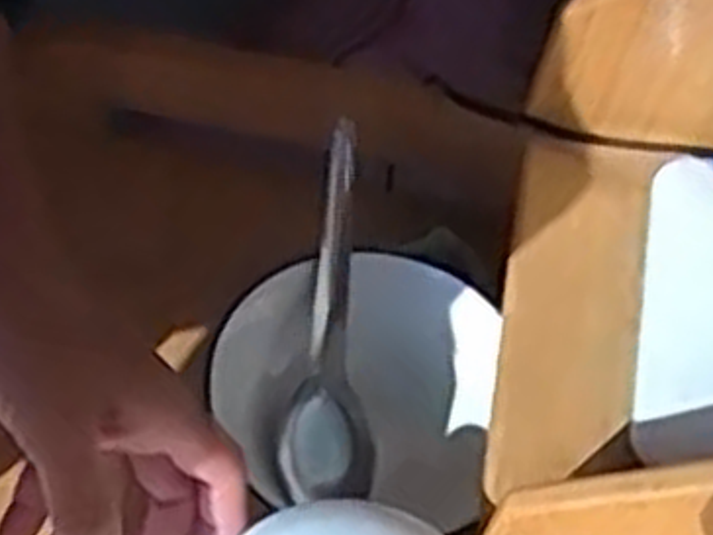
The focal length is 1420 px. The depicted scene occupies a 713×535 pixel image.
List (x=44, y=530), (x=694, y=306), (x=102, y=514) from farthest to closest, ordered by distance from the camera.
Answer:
(x=694, y=306), (x=44, y=530), (x=102, y=514)

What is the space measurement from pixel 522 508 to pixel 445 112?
0.762 ft

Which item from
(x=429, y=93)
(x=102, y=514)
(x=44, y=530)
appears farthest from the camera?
(x=429, y=93)

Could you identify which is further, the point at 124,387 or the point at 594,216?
the point at 594,216

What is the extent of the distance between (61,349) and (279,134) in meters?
0.27

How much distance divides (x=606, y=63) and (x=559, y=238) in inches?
2.84

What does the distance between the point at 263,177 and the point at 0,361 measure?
0.28 meters

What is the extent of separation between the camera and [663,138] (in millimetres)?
602

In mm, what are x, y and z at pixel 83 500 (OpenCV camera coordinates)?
(-80, 69, 413)

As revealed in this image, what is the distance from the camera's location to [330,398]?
0.59 m

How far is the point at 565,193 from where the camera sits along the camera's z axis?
1.957 ft

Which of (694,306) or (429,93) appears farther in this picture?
(429,93)

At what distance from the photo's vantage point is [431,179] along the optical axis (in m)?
0.69

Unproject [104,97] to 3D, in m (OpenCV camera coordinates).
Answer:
(-0.120, -0.081, 0.667)

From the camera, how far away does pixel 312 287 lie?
1.878 ft

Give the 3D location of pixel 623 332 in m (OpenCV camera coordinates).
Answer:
(0.104, 0.025, 0.570)

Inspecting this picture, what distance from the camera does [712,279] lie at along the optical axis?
544 millimetres

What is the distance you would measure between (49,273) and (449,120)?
0.26m

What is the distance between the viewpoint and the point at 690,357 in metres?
0.53

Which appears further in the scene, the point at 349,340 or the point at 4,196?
the point at 349,340

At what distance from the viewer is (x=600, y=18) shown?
56.0cm

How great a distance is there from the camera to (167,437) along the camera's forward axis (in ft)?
1.44

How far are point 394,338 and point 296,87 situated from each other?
13.1 cm
